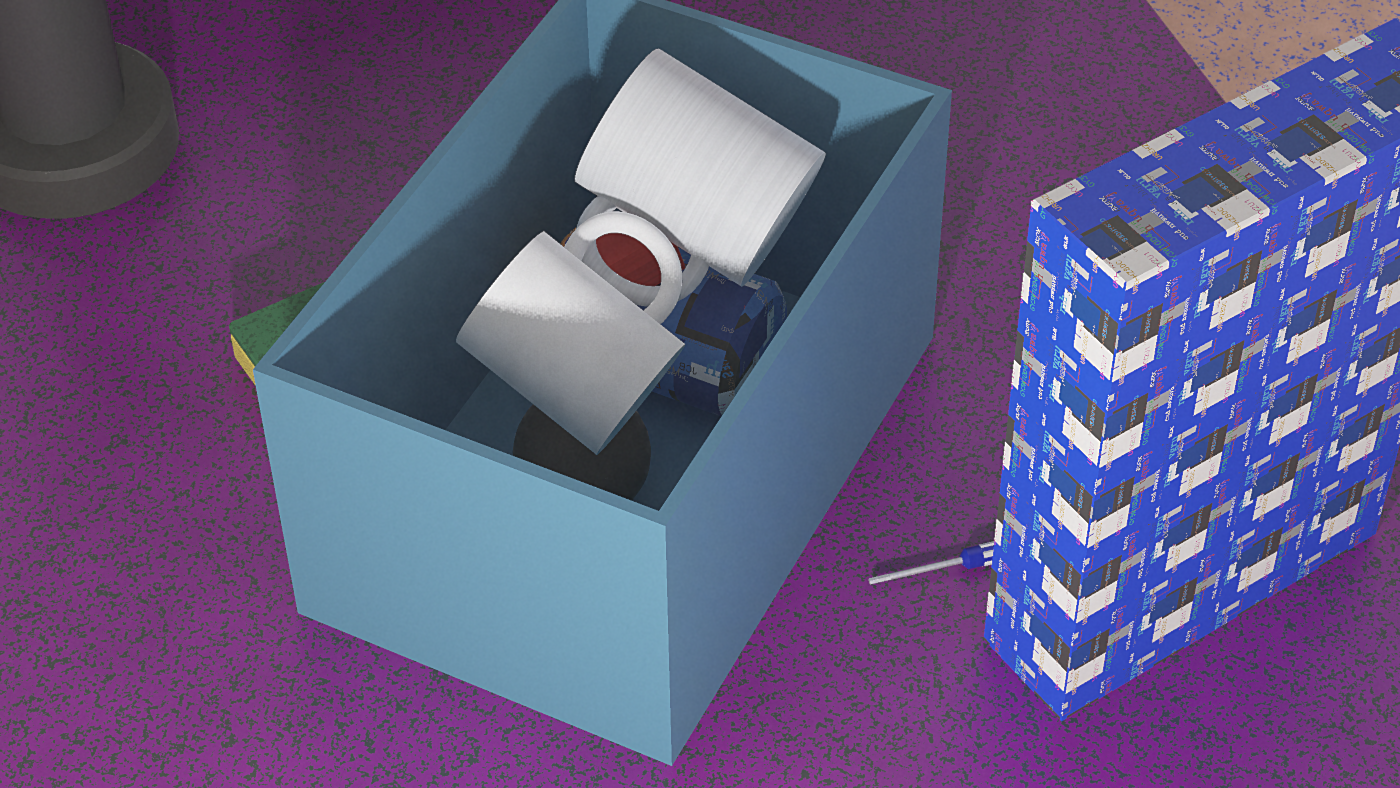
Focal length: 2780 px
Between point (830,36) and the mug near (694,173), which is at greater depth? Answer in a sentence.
Point (830,36) is further.
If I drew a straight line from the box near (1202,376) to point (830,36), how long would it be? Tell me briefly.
Looks like 0.52 m.
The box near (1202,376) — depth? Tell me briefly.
Looks like 1.15 m.
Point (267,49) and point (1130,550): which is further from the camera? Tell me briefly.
point (267,49)
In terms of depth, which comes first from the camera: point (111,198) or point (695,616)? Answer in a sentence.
That's point (695,616).
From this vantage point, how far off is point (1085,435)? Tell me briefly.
Approximately 1.14 m.
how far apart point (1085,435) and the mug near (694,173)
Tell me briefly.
About 0.25 m, straight-line.
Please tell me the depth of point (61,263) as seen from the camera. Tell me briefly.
Somewhere near 1.49 m.
